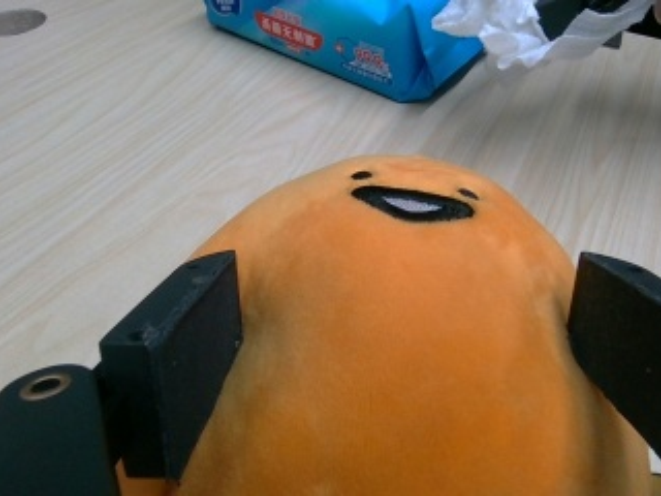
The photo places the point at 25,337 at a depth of 19.2 centimetres.
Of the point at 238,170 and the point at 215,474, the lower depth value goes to the point at 215,474.
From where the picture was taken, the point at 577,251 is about 21.2 centimetres away.
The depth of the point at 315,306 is 8.9 centimetres.
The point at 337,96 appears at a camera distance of 30.2 centimetres.
